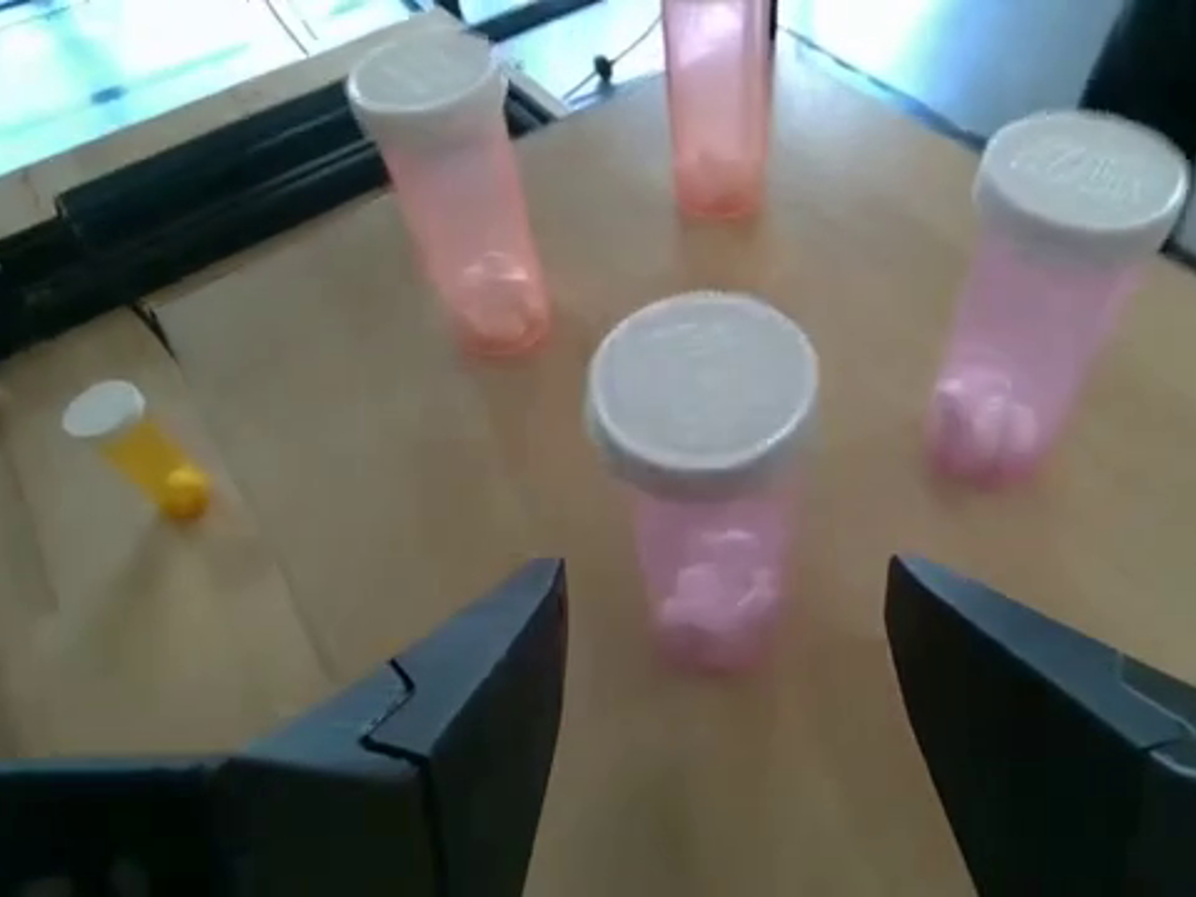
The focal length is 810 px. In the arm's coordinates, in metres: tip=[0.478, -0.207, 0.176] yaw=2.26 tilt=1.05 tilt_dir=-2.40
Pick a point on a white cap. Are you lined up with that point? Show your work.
White cap: pixel (706, 365)
Where the gripper would land, going straight down: (742, 586)
Gap right in the picture ≈ -0.003 m
Gap up in the picture ≈ 0.012 m
Picture right, in the arm's axes = (cos(yaw), sin(yaw)) = (cos(2.26), sin(2.26)) = (-0.636, 0.772)
Picture up, in the arm's axes = (-sin(yaw), cos(yaw)) = (-0.772, -0.636)
Move = gap right × picture right + gap up × picture up = -0.003 × (-0.636, 0.772) + 0.012 × (-0.772, -0.636) = (-0.007, -0.010) m
Goal = tip + move = (0.478, -0.207) + (-0.007, -0.010) = (0.471, -0.217) m
Length of the move = √((-0.007)² + (-0.010)²) = 0.012 m
Lined up (within 0.02 m)? 0.012 < 0.02, so yes
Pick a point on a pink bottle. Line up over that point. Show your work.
Pink bottle: pixel (1082, 185)
Where the gripper would land, going straight down: (742, 586)
Gap right in the picture ≈ 0.049 m
Gap up in the picture ≈ 0.041 m
Picture right, in the arm's axes = (cos(yaw), sin(yaw)) = (cos(2.26), sin(2.26)) = (-0.636, 0.772)
Picture up, in the arm's axes = (-sin(yaw), cos(yaw)) = (-0.772, -0.636)
Move = gap right × picture right + gap up × picture up = 0.049 × (-0.636, 0.772) + 0.041 × (-0.772, -0.636) = (-0.063, 0.012) m
Goal = tip + move = (0.478, -0.207) + (-0.063, 0.012) = (0.415, -0.195) m
Length of the move = √((-0.063)² + 0.012²) = 0.064 m
Lined up to begin with (within 0.02 m)? 0.064 ≥ 0.02, so no
